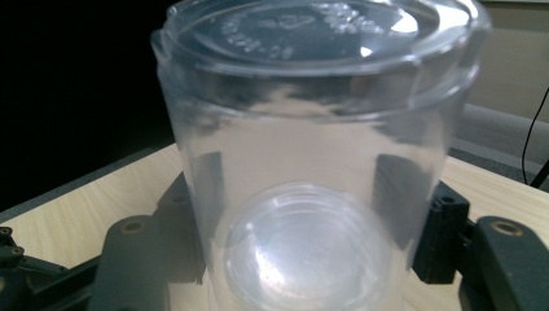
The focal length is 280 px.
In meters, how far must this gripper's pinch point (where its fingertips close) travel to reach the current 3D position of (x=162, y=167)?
0.365

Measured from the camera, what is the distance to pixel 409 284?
25.1 centimetres

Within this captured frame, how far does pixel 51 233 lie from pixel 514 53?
1.620 metres

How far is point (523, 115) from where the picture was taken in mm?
1259

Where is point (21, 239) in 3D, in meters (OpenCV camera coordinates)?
(-0.304, 0.101, 0.336)

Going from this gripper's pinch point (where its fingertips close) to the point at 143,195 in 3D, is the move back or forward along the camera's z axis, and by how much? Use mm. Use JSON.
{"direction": "forward", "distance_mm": 270}

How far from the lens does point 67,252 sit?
1.030ft

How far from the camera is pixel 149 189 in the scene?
0.389 m

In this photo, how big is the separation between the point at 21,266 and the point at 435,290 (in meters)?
0.339

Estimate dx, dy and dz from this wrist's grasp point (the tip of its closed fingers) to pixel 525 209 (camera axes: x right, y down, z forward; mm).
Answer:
(267, 53, 195)

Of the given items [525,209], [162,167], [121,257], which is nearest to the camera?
[121,257]

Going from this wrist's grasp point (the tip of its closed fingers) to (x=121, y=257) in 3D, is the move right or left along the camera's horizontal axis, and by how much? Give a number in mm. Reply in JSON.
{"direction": "left", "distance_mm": 40}

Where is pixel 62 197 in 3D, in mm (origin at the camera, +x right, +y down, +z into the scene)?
(-298, 60, 394)

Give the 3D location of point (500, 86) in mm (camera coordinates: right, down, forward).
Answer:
(1030, -314, 1270)

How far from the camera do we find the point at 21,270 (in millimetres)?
215

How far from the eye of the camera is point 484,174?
358 millimetres

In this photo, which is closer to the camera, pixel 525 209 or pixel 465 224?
pixel 465 224

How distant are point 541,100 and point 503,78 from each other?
16.9cm

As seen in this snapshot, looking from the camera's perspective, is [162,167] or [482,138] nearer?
[162,167]

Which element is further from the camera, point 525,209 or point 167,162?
point 167,162

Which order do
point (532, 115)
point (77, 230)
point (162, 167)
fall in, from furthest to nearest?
1. point (532, 115)
2. point (162, 167)
3. point (77, 230)

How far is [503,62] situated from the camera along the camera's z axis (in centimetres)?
121.9

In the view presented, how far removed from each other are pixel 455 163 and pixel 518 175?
4.246 ft

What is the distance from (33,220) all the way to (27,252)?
57 millimetres

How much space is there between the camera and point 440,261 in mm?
75

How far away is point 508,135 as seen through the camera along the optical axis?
1.344 meters

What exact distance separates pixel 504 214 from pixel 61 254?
49.1cm
